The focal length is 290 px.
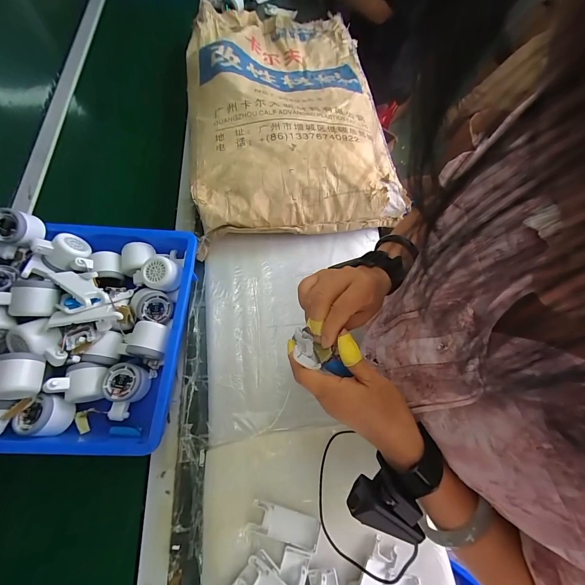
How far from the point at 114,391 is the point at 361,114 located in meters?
0.759

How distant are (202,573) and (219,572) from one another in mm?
31

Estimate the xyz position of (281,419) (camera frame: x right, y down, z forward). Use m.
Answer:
(-0.018, 0.214, 0.496)

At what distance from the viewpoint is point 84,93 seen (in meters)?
1.156

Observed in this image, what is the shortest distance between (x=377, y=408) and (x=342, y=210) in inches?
17.21

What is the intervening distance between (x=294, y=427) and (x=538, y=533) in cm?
34.5

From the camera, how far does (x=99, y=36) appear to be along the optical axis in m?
0.958

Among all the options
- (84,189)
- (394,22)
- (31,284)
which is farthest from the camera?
(84,189)

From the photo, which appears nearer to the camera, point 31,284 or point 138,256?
point 31,284

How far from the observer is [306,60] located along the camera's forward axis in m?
0.833

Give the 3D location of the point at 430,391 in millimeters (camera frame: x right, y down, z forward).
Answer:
(133, 95, 281)

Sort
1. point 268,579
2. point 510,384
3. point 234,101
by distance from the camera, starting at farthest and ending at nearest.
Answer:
point 234,101
point 268,579
point 510,384

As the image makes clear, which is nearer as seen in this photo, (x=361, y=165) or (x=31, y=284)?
(x=31, y=284)

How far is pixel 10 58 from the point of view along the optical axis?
3.456 ft

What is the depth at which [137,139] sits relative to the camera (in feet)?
4.568

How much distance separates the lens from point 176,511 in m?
0.447

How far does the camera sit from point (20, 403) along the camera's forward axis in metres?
0.432

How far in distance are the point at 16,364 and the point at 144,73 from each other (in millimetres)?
1098

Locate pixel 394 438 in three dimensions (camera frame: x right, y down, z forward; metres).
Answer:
(0.092, 0.130, 0.263)

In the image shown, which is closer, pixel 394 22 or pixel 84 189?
pixel 394 22

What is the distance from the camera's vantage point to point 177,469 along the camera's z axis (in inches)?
18.35

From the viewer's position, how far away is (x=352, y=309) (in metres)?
0.287

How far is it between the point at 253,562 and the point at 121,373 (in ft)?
1.088
